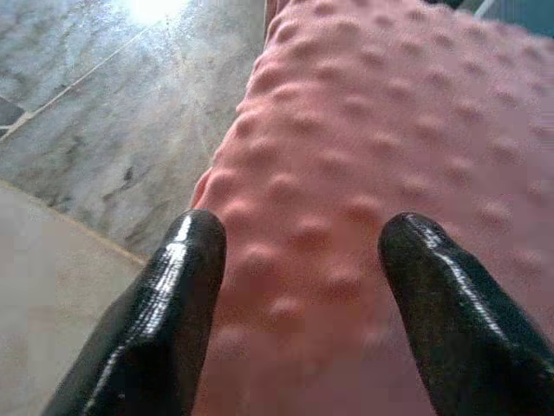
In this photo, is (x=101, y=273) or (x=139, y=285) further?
(x=101, y=273)

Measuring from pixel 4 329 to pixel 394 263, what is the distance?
0.456 meters

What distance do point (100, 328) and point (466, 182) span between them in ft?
0.439

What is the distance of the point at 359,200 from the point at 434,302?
0.058m

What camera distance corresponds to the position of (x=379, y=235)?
0.380 feet

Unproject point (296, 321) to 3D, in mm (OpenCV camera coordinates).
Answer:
(6, 34, 104)

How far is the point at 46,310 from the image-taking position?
1.325 feet

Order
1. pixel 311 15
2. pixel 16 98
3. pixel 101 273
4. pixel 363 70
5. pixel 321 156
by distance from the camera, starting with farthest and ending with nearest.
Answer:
pixel 16 98, pixel 101 273, pixel 311 15, pixel 363 70, pixel 321 156

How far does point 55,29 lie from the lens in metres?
0.575

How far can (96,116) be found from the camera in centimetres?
52.6

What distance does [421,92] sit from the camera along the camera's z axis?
6.30 inches

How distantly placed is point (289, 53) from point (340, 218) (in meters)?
0.103

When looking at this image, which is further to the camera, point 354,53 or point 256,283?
point 354,53

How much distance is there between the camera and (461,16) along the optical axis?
19.3 centimetres

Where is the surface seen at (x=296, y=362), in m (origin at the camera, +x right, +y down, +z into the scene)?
(0.006, 0.043, 0.098)

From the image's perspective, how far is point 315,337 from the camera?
3.98 inches

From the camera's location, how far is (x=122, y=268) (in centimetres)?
44.7

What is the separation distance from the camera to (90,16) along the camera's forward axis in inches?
24.06

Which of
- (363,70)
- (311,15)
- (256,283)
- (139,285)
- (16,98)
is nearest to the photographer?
(139,285)

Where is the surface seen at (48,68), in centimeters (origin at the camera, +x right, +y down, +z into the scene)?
(-35.0, -21.4, 54.0)

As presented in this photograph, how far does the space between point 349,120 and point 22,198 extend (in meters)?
0.467

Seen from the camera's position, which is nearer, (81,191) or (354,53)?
(354,53)

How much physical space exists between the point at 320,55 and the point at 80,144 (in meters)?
0.449
